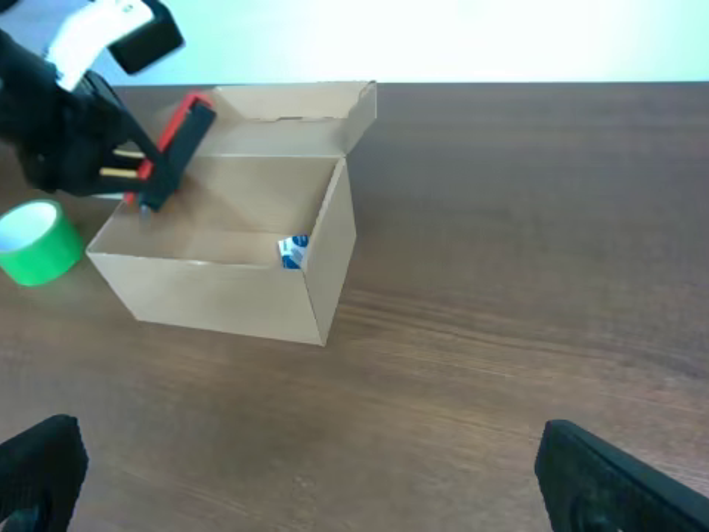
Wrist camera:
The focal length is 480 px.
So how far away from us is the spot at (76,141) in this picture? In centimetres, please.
27.3 centimetres, roughly.

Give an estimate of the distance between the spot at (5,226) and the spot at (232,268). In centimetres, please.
Around 35.0 centimetres, point to point.

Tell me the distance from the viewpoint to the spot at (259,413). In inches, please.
14.9 inches or so.

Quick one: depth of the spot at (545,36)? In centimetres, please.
Its depth is about 61.8 centimetres.

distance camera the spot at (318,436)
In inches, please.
The camera is 14.2 inches from the spot at (318,436).

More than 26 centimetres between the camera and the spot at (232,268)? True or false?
True

